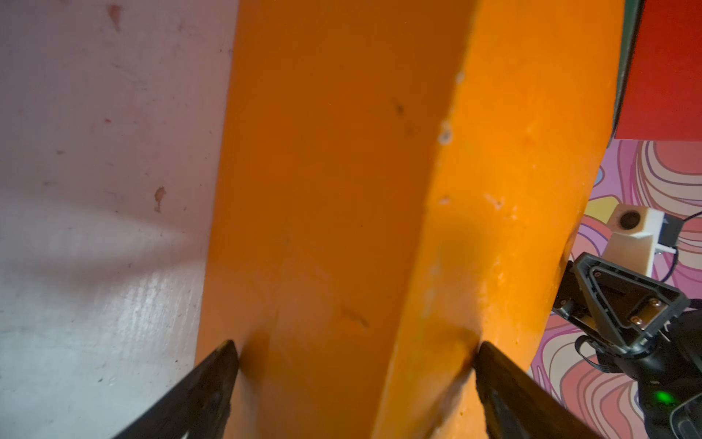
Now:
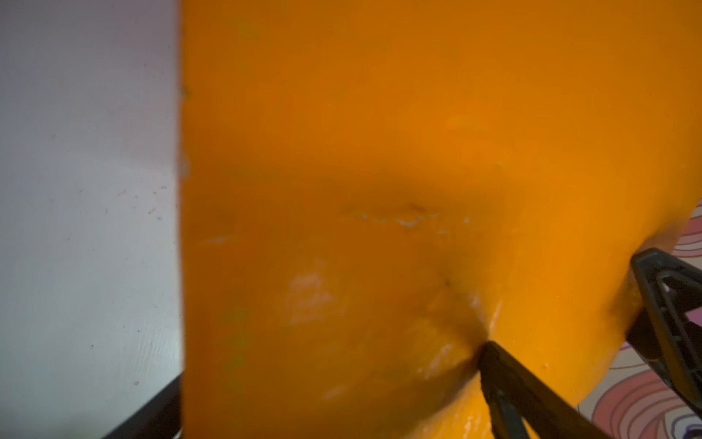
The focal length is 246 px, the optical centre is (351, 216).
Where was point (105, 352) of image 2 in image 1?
out of view
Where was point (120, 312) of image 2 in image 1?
out of view
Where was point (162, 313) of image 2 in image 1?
[3, 390]
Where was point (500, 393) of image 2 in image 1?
on the gripper
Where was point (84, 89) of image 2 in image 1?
out of view
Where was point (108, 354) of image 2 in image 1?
out of view
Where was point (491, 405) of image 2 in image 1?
on the gripper
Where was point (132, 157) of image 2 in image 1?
out of view
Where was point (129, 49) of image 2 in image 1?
out of view
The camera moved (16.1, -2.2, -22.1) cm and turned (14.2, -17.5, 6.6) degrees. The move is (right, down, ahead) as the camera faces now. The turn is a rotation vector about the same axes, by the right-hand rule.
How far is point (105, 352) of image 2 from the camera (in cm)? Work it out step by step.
Match in image 1: out of view, so can't triangulate
Estimated depth ≈ 30.1 cm
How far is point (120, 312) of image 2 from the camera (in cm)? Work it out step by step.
Match in image 1: out of view, so can't triangulate
Estimated depth ≈ 30.8 cm
